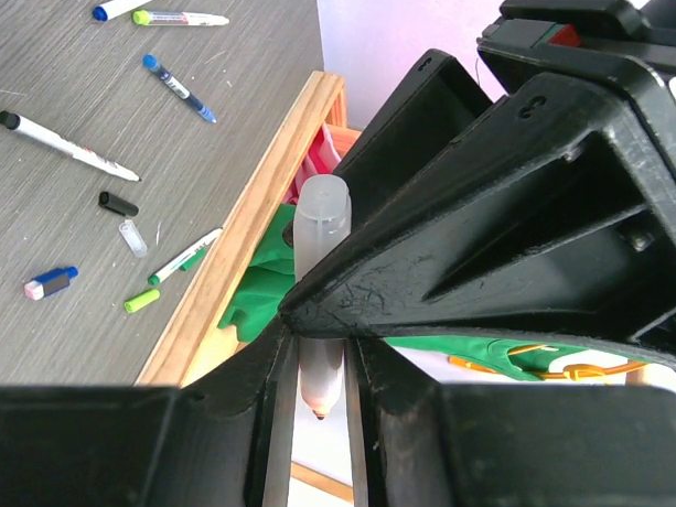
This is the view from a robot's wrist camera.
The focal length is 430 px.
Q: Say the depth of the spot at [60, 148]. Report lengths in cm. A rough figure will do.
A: 30
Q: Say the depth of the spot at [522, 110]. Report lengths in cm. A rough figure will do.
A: 8
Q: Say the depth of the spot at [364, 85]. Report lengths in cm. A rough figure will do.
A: 80
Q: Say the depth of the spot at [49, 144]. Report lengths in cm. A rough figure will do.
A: 29
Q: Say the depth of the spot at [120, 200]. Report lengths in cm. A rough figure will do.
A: 37
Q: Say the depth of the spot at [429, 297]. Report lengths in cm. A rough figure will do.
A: 11
